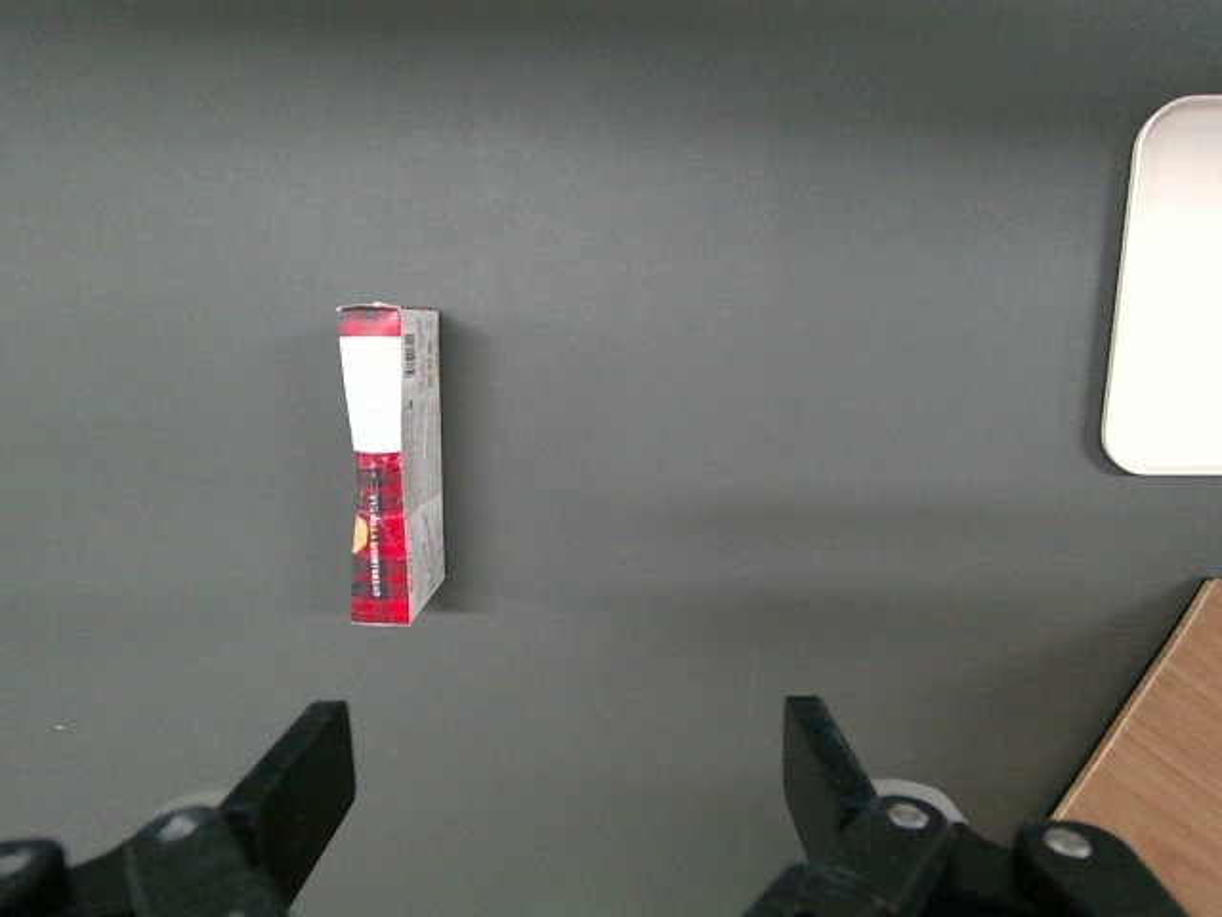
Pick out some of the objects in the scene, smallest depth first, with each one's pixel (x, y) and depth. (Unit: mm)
red and white box: [390, 354], 447 mm
brown wooden board: [1154, 780], 531 mm
white plastic tray: [1163, 400], 535 mm

